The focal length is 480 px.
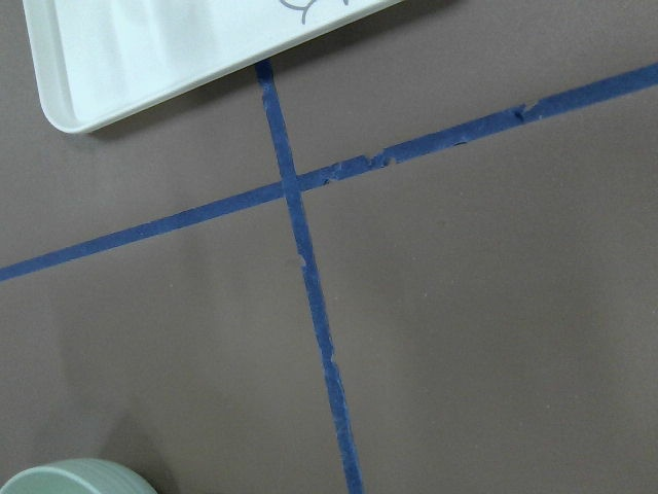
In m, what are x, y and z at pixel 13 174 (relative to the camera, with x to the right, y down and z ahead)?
(-0.244, -0.055, 0.365)

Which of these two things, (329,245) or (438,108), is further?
(329,245)

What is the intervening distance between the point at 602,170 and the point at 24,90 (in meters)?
0.395

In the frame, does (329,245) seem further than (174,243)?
No

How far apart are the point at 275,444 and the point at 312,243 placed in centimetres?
12.5

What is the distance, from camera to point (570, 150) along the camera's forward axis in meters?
0.230

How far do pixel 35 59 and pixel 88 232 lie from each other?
0.128 m

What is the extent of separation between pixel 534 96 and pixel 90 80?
289 millimetres

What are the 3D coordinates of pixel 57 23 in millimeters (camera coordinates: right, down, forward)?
(-198, -161, 344)

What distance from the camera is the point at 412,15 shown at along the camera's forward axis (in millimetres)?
255

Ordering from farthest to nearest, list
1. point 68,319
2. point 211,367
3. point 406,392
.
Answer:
point 68,319, point 211,367, point 406,392

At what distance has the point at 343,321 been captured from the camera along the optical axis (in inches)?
10.76

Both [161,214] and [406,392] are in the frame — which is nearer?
[406,392]

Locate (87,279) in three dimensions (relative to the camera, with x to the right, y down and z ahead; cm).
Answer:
(-17.4, 2.4, 34.1)

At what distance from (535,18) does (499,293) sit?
13.8cm

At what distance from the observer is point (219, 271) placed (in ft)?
0.990

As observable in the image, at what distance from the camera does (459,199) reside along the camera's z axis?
0.249 m

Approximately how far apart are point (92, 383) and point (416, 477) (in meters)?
0.235

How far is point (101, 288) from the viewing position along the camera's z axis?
337mm

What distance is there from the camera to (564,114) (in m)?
0.231

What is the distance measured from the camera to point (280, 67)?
0.929 feet

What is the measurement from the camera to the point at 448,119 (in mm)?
250

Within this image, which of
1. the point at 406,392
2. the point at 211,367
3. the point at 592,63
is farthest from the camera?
the point at 211,367
